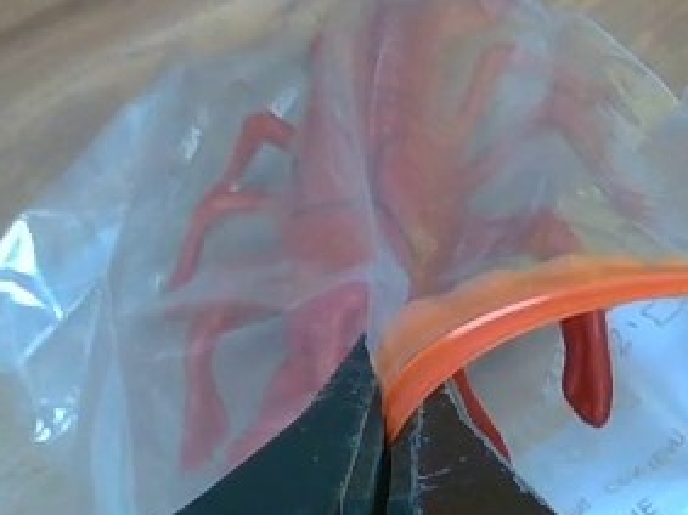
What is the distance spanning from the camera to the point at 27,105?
14.35 inches

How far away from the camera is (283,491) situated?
8.9 cm

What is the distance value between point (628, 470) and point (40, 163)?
24.6 centimetres

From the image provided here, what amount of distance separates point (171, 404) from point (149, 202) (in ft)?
0.244

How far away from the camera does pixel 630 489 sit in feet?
1.135

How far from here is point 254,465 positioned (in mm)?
97

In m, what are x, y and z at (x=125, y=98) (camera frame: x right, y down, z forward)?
(-0.082, -0.061, 0.367)

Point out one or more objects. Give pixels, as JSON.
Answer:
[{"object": "red lobster", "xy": [390, 159]}, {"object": "clear zip-top bag", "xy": [147, 317]}]

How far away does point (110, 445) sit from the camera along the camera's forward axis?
13.74 inches

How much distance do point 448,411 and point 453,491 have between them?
23 mm

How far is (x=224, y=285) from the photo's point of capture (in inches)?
13.97

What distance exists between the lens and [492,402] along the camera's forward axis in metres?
0.352

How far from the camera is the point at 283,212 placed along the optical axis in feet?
1.173

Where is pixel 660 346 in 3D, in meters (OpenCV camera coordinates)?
(0.122, 0.034, 0.356)

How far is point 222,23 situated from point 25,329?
13.5 centimetres
